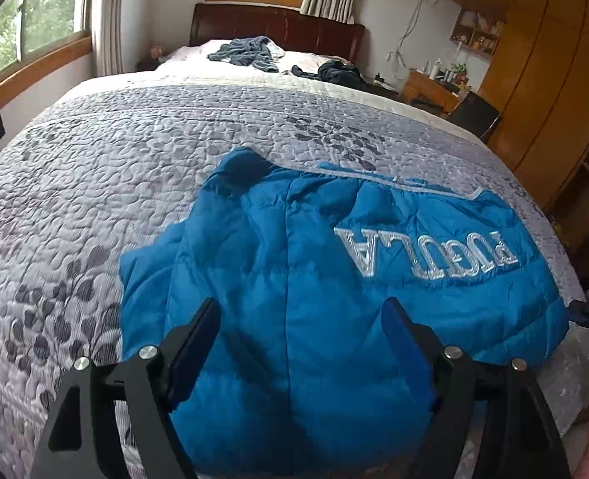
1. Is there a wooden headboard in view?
Yes.
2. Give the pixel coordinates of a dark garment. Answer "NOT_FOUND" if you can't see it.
(337, 73)
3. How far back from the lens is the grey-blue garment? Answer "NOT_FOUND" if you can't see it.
70.7 inches.
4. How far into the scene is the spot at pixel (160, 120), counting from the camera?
14.3 inches.
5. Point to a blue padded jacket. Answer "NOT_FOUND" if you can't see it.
(333, 280)
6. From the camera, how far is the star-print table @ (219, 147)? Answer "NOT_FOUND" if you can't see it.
NOT_FOUND
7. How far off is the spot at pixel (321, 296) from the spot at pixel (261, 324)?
1.7 inches.
